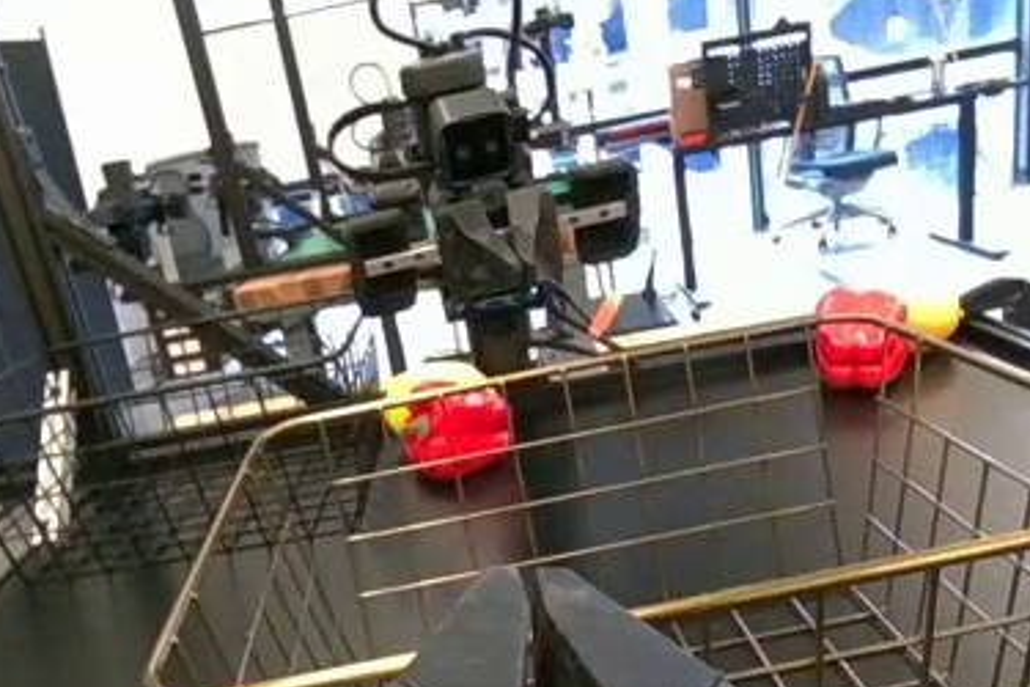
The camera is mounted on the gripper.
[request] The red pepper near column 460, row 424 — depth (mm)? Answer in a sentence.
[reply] Its depth is about 636 millimetres.
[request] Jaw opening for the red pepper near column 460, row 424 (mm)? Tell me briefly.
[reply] Looks like 77 millimetres.
